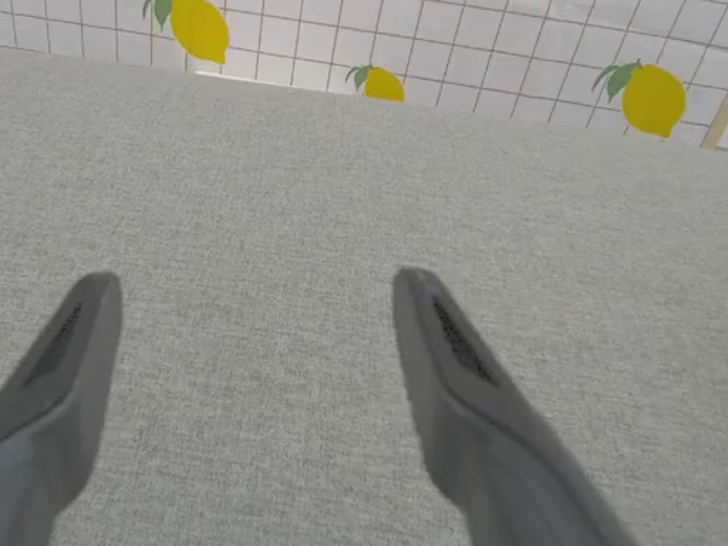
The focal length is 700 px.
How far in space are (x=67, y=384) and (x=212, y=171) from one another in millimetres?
242

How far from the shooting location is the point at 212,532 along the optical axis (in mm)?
182

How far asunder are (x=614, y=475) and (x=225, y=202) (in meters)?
0.17

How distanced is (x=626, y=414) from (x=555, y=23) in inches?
29.55

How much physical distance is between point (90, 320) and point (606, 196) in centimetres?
31.2

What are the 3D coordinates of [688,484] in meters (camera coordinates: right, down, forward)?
(0.094, 0.062, 0.226)

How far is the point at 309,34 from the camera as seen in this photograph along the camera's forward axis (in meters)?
0.90

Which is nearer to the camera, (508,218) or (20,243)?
(20,243)

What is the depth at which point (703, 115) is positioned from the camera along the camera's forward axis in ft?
3.15

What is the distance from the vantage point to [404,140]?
0.38 m

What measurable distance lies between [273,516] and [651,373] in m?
0.14

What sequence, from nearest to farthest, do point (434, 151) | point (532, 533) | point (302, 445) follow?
point (532, 533) < point (302, 445) < point (434, 151)

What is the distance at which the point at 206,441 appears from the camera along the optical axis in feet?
0.66

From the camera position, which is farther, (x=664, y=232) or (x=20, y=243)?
(x=664, y=232)

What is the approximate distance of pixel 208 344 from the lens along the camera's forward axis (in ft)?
0.75

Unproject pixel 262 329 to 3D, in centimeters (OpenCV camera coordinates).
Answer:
(-3.5, 1.9, 23.8)

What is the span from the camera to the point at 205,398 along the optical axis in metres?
0.21

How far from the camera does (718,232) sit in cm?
35.1

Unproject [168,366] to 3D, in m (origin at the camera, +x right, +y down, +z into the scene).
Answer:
(-0.063, 0.030, 0.219)

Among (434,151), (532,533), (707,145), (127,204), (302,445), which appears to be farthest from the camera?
(707,145)

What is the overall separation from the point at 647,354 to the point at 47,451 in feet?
0.77

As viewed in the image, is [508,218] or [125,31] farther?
[125,31]

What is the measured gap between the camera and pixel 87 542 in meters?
0.17
